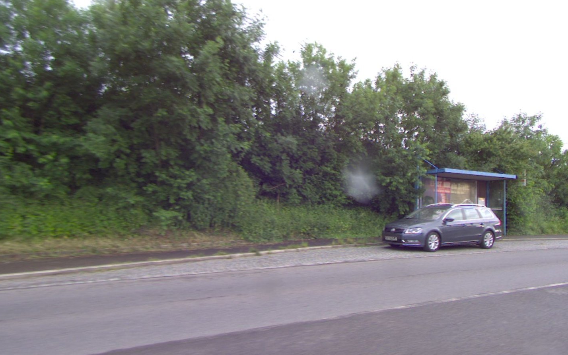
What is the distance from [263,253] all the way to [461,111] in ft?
52.0

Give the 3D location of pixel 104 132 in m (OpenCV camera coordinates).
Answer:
(-5.00, -1.19, 10.91)

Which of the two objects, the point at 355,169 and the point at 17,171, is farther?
the point at 355,169

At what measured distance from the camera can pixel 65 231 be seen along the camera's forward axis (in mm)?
10522

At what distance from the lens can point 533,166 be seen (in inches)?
942

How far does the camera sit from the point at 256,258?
9.21 m

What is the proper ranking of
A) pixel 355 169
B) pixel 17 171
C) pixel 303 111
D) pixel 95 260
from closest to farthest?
1. pixel 95 260
2. pixel 17 171
3. pixel 303 111
4. pixel 355 169

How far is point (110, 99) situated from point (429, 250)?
10546 mm

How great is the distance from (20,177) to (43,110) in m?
2.21

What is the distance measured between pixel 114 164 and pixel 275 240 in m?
5.50

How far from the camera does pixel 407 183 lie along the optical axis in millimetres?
17895

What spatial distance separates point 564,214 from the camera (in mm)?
24513

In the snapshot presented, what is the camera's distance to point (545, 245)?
13.0m

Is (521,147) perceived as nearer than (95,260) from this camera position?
No

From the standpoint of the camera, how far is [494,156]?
1945 centimetres

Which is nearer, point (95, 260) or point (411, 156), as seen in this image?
point (95, 260)

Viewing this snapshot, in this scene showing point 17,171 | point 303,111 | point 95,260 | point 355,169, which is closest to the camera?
point 95,260

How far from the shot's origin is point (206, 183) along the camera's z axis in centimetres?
1290

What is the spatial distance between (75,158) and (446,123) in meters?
16.5

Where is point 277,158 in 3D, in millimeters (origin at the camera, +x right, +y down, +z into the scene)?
(-283, -748, 16032)

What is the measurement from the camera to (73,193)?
446 inches

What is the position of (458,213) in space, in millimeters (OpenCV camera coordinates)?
(5890, 1168, 13287)

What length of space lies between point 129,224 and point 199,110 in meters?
3.92
